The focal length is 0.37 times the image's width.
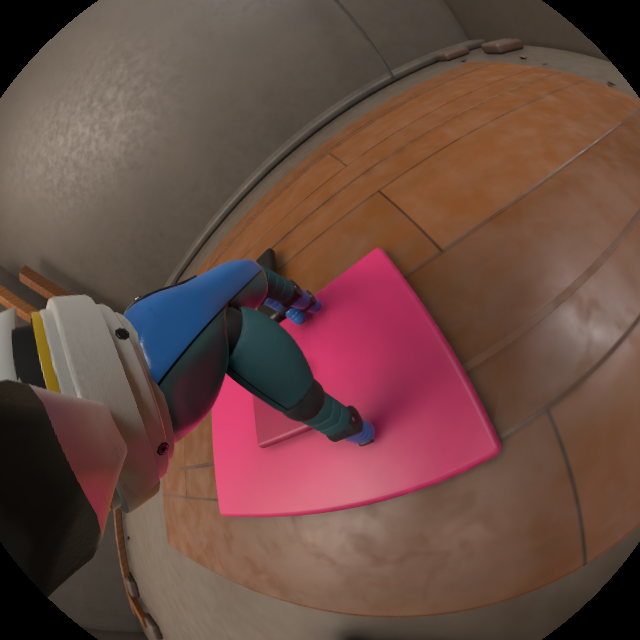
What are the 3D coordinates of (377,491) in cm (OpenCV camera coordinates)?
(3.5, 10.5, 11.4)

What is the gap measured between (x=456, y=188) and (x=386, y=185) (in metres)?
0.096

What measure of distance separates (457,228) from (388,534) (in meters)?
0.237

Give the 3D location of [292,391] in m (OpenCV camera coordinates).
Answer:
(-0.011, 0.029, 0.091)

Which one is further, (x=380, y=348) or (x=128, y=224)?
(x=128, y=224)

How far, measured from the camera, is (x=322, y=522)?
0.433 feet

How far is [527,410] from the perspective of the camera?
88 mm

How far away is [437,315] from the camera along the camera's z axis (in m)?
0.152

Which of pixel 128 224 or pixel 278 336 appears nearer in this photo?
pixel 278 336

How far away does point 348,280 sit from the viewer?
0.683 feet

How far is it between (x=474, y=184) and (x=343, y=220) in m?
0.162

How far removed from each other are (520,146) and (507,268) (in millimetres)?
178

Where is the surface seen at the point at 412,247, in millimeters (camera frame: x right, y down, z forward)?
(82, -64, 190)

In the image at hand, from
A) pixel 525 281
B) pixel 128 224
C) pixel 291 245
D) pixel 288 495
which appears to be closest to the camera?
pixel 525 281

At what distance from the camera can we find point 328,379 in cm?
17.7

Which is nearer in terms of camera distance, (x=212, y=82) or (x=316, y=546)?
(x=316, y=546)

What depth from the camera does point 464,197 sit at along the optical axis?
17.0 cm

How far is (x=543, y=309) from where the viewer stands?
0.099 meters

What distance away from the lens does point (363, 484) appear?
12.2 centimetres

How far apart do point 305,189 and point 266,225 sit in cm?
10.8

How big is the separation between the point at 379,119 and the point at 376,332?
0.501 m

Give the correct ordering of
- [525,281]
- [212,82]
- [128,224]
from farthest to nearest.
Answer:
[128,224] → [212,82] → [525,281]

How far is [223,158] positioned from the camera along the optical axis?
97.8 centimetres
